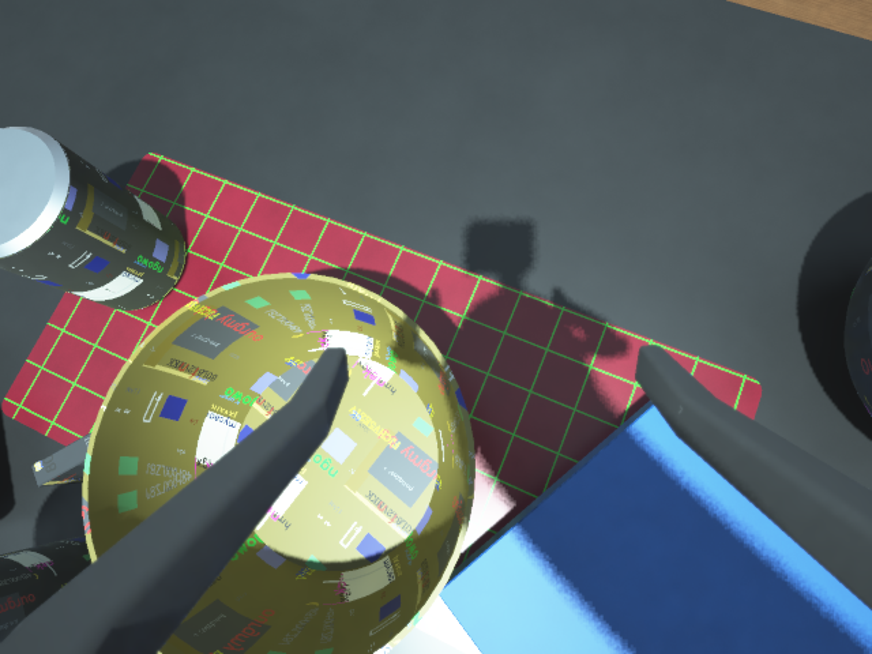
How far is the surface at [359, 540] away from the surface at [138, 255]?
21.9 centimeters.

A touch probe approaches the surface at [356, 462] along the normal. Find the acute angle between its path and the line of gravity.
0 degrees.

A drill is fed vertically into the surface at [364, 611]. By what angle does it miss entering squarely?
75 degrees.

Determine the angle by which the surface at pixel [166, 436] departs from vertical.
13 degrees.

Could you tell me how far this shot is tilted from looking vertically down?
14 degrees.

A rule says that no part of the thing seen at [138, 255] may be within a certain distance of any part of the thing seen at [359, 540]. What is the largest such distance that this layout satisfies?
7.5 centimeters.

